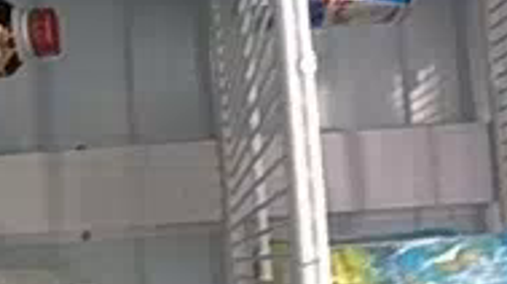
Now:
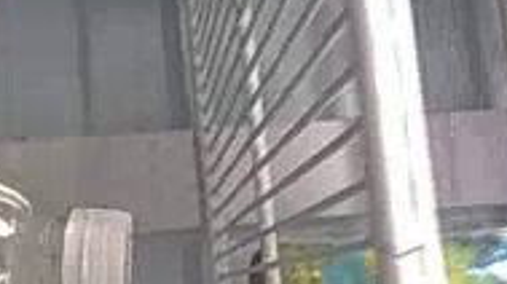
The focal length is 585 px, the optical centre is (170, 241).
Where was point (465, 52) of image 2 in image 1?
[454, 70]
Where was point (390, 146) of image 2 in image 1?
[301, 202]
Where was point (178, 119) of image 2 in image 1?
[206, 130]
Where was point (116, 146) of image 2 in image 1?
[155, 153]
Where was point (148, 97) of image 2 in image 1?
[182, 112]
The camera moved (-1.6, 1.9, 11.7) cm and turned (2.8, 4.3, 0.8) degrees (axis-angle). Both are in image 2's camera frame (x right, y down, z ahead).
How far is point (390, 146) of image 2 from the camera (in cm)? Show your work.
In image 1: (301, 202)
Lens distortion: small
With the camera's turn undone = (301, 202) rotated by (-2.8, -4.3, -0.8) degrees = (255, 230)
Disparity in x = 255 − 390 = -135 px
Pixels from centre = 255 − 170 = 85 px
Depth = (focal length × move right − pixels from centre × move ahead) / disparity = (585 × (-1.6) − 85 × 11.7) / (-135) = (-936 − 994.5) / (-135) = -1930.5 / (-135) = 14.3 cm
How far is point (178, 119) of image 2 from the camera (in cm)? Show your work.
In image 1: (206, 130)
Lens distortion: small
With the camera's turn undone = (206, 130) rotated by (-2.8, -4.3, -0.8) degrees = (161, 159)
Disparity in y = 159 − 119 = 40 px
Pixels from centre = 159 − 241 = -82 px
Depth = (focal length × move down − pixels from centre × move ahead) / disparity = (585 × 1.9 − (-82) × 11.7) / 40 = (1111.5 − (-959.4)) / 40 = 2070.9 / 40 = 51.8 cm
